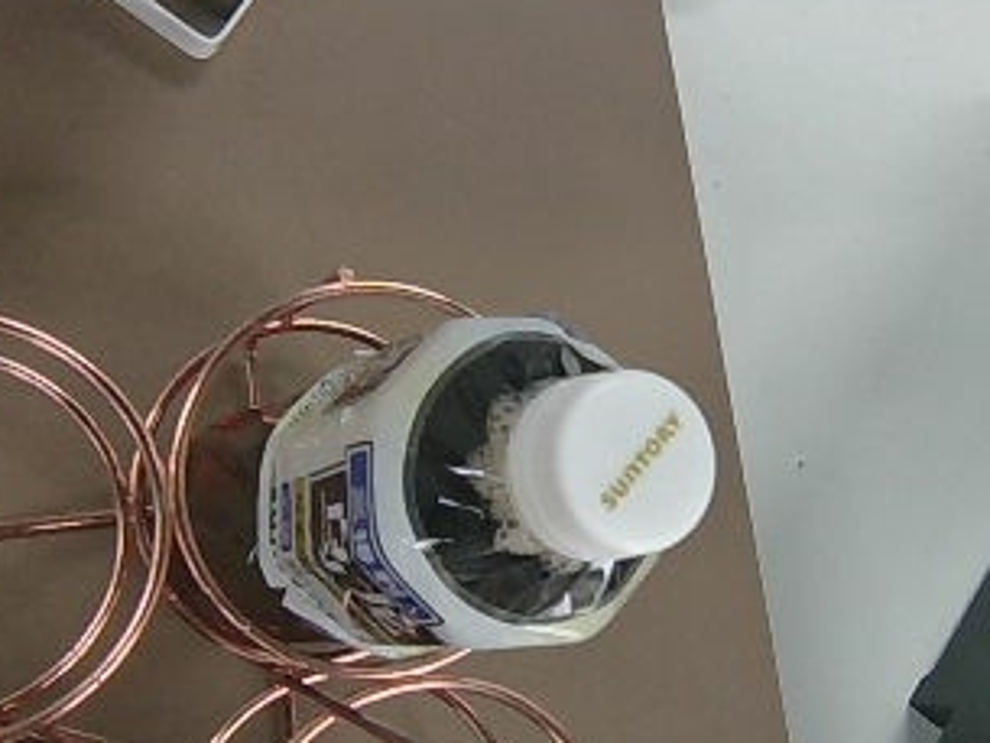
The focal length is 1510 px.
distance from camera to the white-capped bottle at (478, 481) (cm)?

Roughly 26.0 cm.

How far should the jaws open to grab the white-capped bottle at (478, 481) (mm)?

I'd put it at 59 mm.

